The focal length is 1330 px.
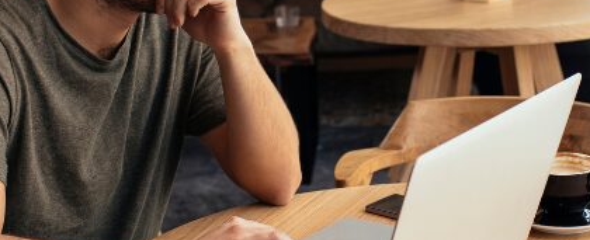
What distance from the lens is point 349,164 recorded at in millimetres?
2180

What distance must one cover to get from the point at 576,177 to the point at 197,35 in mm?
560

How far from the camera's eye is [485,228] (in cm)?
138

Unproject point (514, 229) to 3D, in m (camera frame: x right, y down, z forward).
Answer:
(0.24, 0.12, 1.48)

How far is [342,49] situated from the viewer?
209 inches

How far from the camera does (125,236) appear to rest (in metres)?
1.86

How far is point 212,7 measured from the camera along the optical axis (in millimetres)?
1815

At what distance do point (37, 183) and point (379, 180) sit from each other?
2.72 metres

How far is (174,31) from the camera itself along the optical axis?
1.91 meters

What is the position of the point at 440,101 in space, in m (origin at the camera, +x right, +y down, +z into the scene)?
(0.25, -0.03, 2.32)

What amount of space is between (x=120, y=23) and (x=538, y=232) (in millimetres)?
613

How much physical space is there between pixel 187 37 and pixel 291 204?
288mm

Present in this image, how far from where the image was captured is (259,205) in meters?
1.91

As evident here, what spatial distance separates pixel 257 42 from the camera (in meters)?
4.18

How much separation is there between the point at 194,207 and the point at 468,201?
2.96m

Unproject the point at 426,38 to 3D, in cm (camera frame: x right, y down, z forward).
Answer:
(31, -19, 316)

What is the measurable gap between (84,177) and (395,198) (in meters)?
0.42

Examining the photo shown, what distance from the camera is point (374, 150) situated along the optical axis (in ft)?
7.33
